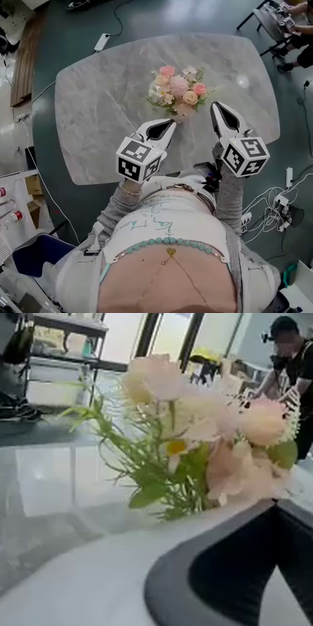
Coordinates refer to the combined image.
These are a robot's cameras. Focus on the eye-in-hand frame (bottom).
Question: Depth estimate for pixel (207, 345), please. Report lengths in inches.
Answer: 146.0in.

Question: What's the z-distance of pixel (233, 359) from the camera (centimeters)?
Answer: 370.5cm.

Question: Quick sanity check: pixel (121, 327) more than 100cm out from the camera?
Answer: Yes.

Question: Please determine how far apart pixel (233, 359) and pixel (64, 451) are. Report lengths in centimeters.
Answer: 397.9cm.

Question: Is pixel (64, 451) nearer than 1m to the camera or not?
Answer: Yes.

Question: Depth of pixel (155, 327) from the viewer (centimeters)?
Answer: 319.6cm.

